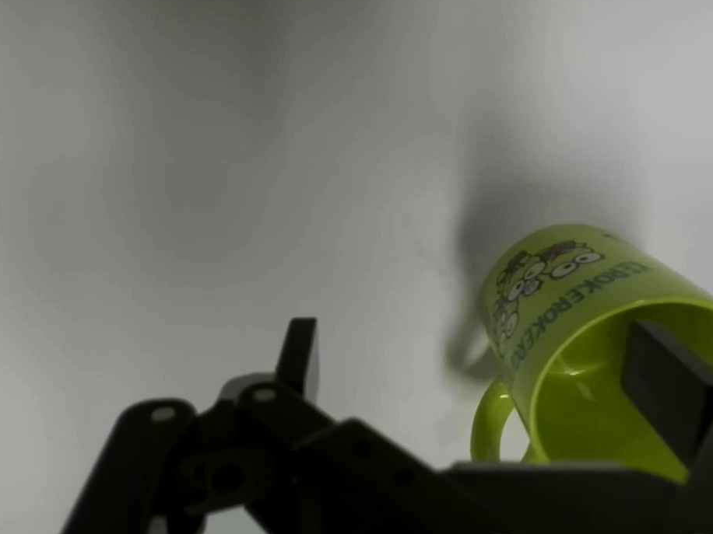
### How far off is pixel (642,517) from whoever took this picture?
Somewhere near 84 millimetres.

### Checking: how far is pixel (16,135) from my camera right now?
Roughly 267 millimetres.

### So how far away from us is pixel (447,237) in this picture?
Somewhere near 279 millimetres.

